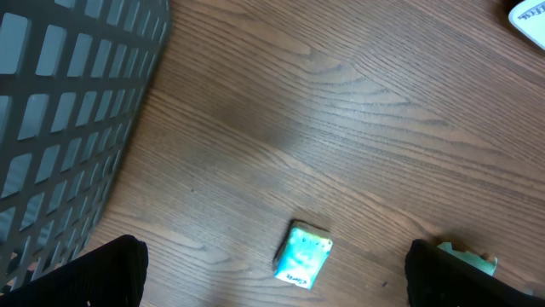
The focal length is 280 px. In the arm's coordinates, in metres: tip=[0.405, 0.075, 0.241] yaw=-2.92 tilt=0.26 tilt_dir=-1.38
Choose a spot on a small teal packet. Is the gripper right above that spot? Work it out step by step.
Small teal packet: at (303, 254)
Spot straight below the gripper: (271, 142)
Offset right in the image ~ 0.040 m
Offset up in the image ~ -0.135 m
Image right, in the arm's axes = (cos(yaw), sin(yaw)) = (cos(-2.92), sin(-2.92)) = (-0.976, -0.220)
Image up, in the arm's axes = (-sin(yaw), cos(yaw)) = (0.220, -0.976)
Move = offset right * image right + offset up * image up = 0.040 * (-0.976, -0.220) + (-0.135) * (0.220, -0.976) = (-0.069, 0.123) m
New position = tip + move = (0.405, 0.075) + (-0.069, 0.123) = (0.336, 0.198) m
Length of the move = sqrt((-0.069)**2 + 0.123**2) = 0.141 m
Lined up (within 0.02 m)? 0.141 >= 0.02, so no
